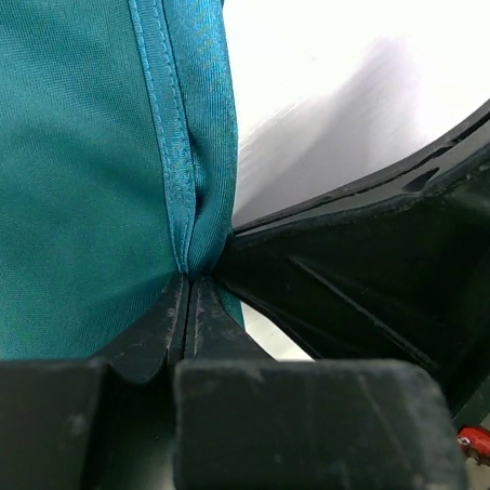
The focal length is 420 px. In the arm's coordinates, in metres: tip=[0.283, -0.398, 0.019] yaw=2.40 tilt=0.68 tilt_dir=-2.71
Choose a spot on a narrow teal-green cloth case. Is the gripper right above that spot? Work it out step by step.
Narrow teal-green cloth case: pixel (73, 92)
Where the gripper would land: (193, 282)
Offset right in the image ≈ -0.035 m
Offset up in the image ≈ 0.064 m
Image right, in the arm's axes = (cos(yaw), sin(yaw)) = (cos(2.40), sin(2.40)) = (-0.737, 0.675)
Image up, in the arm's axes = (-sin(yaw), cos(yaw)) = (-0.675, -0.737)
Move = offset right * image right + offset up * image up = -0.035 * (-0.737, 0.675) + 0.064 * (-0.675, -0.737) = (-0.017, -0.071) m
Goal = tip + move = (0.283, -0.398) + (-0.017, -0.071) = (0.266, -0.469) m
Distance to move = sqrt((-0.017)^2 + (-0.071)^2) = 0.073 m
Lined up (within 0.02 m)? 0.073 >= 0.02, so no
